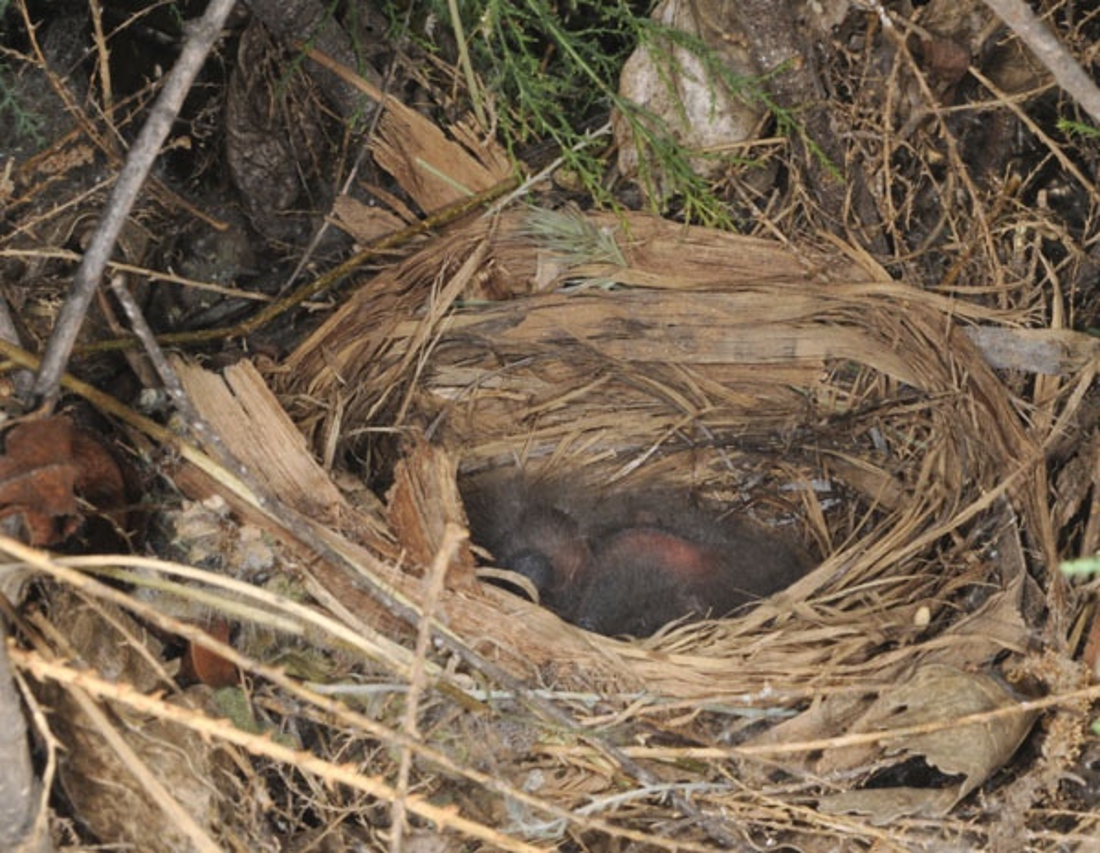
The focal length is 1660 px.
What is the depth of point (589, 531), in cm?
34.8
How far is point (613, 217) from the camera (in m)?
0.317
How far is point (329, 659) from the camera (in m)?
0.278
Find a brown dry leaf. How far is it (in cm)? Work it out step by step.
Position in the image: (939, 743)
Edge pixels: (831, 811), (1005, 686)
Size in pixels = sqrt((1005 - 831)^2 + (811 - 686)^2) = 214 px
Actual size ≈ 3.5 cm
Distance from the camera = focal length * actual size / size in pixels = 1660 * 3.5 / 214 = 27.1 cm
